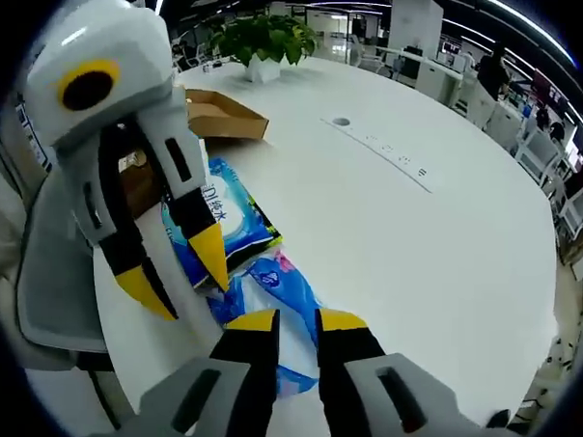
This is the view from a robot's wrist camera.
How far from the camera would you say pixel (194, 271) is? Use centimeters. Depth: 18.2 centimeters.
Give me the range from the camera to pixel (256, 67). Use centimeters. Roughly 58.2 centimeters.
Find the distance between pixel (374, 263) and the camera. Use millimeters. Approximately 225 millimeters.
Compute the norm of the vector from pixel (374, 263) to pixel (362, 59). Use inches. Just about 112.8 inches.
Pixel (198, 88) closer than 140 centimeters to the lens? Yes
